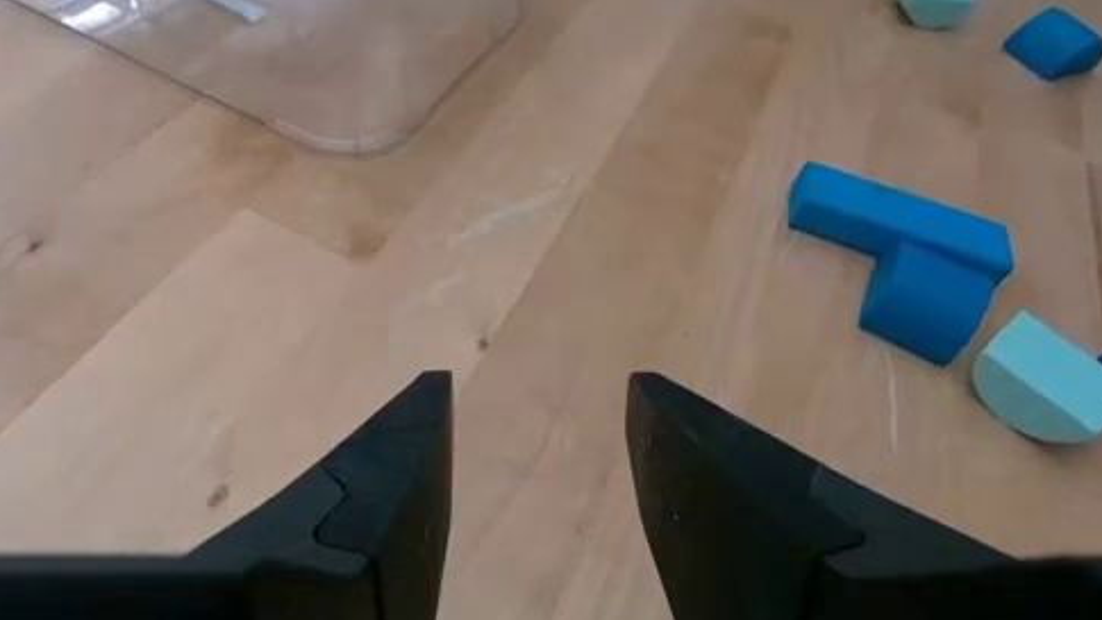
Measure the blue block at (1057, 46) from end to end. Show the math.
Real size: about 3.8 cm
Edges: (1026, 24), (1089, 69)
Size in pixels = sqrt((1089 - 1026)^2 + (69 - 24)^2) = 77 px
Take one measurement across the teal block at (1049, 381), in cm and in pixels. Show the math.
Real size: about 3.2 cm
Edges: (1017, 430), (1074, 346)
Size in pixels = sqrt((1074 - 1017)^2 + (430 - 346)^2) = 102 px
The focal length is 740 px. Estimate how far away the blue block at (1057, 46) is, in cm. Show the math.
Depth = focal length * real size / size in pixels = 740 * 3.8 / 77 = 36.5 cm
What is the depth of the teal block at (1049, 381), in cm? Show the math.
Depth = focal length * real size / size in pixels = 740 * 3.2 / 102 = 23.2 cm
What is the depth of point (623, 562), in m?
0.18
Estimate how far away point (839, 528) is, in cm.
6.2
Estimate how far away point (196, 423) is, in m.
0.19
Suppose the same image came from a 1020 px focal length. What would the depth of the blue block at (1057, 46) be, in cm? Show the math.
Depth = focal length * real size / size in pixels = 1020 * 3.8 / 77 = 50.3 cm
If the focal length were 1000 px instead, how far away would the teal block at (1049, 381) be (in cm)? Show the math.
Depth = focal length * real size / size in pixels = 1000 * 3.2 / 102 = 31.4 cm
